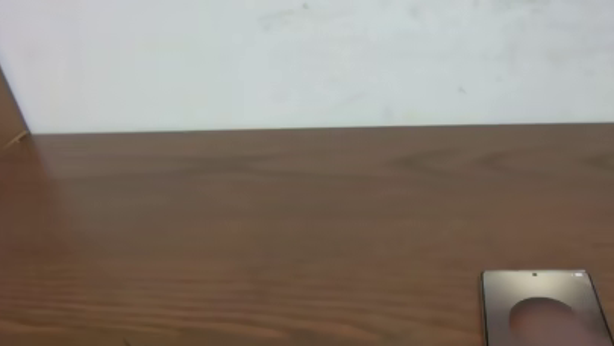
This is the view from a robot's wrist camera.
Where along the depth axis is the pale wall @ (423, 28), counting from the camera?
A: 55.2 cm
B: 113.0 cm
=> A
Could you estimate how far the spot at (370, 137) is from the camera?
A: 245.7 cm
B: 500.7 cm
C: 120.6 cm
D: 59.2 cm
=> D
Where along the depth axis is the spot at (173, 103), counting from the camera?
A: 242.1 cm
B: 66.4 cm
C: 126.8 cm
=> B
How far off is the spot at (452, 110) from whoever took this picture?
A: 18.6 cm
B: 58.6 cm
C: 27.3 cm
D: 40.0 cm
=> B
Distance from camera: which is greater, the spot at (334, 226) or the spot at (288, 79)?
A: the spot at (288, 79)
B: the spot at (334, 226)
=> A
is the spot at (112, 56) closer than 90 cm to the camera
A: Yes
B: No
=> A
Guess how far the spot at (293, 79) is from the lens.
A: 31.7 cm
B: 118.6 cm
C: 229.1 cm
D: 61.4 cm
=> D
